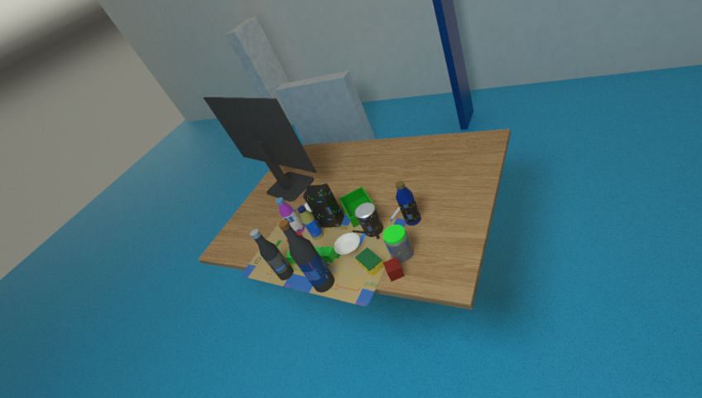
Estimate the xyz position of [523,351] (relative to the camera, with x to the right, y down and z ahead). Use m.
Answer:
(0.716, 0.630, 1.533)

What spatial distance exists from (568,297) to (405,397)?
83.6 cm

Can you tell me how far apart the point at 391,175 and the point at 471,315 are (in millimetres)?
770

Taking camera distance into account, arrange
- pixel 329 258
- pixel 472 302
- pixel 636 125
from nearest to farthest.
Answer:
1. pixel 472 302
2. pixel 329 258
3. pixel 636 125

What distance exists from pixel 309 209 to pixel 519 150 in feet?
5.347

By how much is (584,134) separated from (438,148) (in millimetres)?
1323

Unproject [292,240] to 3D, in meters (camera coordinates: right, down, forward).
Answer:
(-0.175, 0.123, 1.108)

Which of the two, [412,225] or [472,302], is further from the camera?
[412,225]

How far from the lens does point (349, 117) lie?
9.587 ft

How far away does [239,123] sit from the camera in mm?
1650

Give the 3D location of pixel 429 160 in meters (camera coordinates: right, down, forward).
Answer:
(0.328, -0.162, 1.552)

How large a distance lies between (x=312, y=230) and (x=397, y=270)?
0.407m

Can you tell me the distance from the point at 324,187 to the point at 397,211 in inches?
11.22

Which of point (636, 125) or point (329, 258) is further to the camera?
point (636, 125)

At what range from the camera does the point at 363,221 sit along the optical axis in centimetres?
128.7

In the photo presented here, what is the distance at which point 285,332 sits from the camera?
80.68 inches

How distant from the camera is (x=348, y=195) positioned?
150.5 centimetres

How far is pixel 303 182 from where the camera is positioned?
5.802ft

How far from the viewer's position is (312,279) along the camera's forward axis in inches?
46.93

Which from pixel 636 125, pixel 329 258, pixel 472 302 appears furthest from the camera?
pixel 636 125

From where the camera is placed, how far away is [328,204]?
4.515ft

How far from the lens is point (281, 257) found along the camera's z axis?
1.303 m

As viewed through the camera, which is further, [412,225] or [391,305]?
[391,305]
